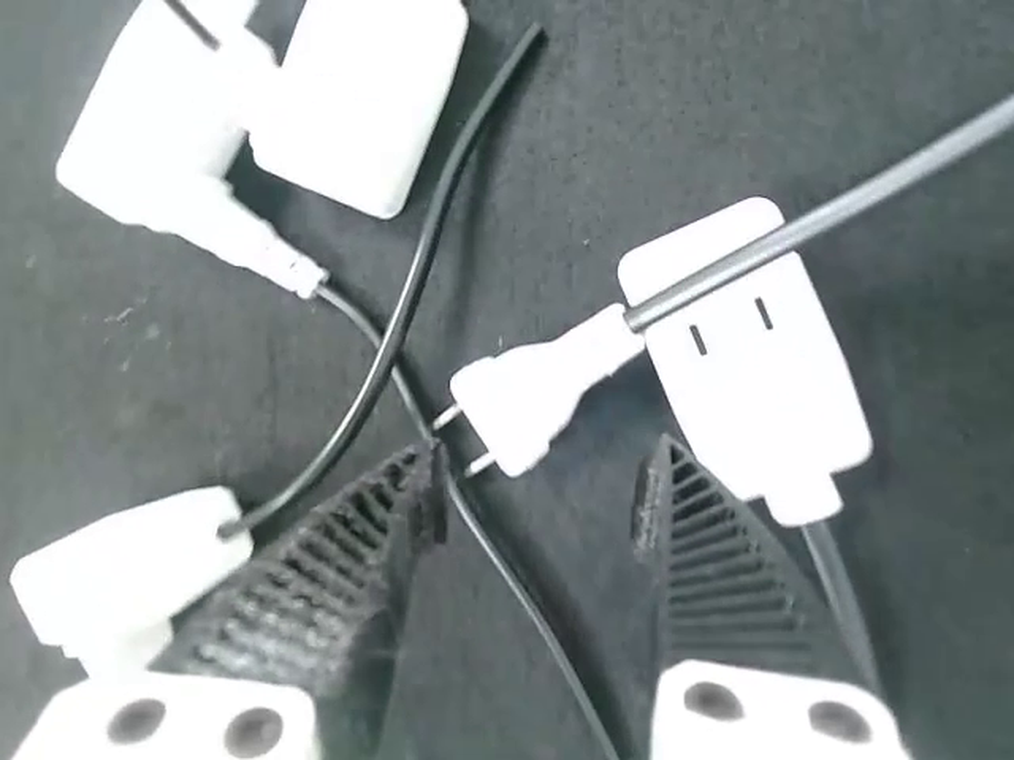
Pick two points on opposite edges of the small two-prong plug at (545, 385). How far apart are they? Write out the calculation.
Actual span ~ 3.7 cm
Edges: (475, 433), (628, 329)
Apparent span = sqrt((628 - 475)**2 + (433 - 329)**2) = 185 px
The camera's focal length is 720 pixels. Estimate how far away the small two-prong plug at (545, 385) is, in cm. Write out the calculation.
Depth = focal length * actual span / apparent span = 720 * 3.7 / 185 = 14.4 cm
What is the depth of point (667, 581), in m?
0.093
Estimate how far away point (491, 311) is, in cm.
16.0
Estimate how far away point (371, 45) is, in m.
0.144
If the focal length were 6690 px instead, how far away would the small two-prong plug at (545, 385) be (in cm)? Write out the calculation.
Depth = focal length * actual span / apparent span = 6690 * 3.7 / 185 = 133.8 cm
